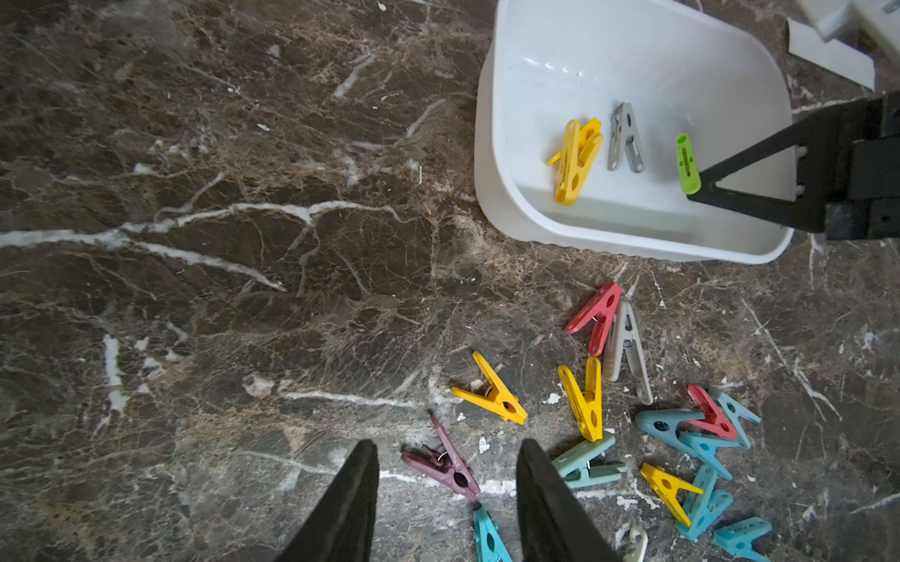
[request] With the teal clothespin at (573, 467) as the reference, is the grey clothespin at (626, 336) down or up on screen?
[reply] Up.
[request] If I jog the gripper right, will it be heading away from the yellow clothespin at (498, 403)?
[reply] No.
[request] In which horizontal direction must the grey clothespin at (626, 336) be translated to be centred in the frame?
[reply] Left.
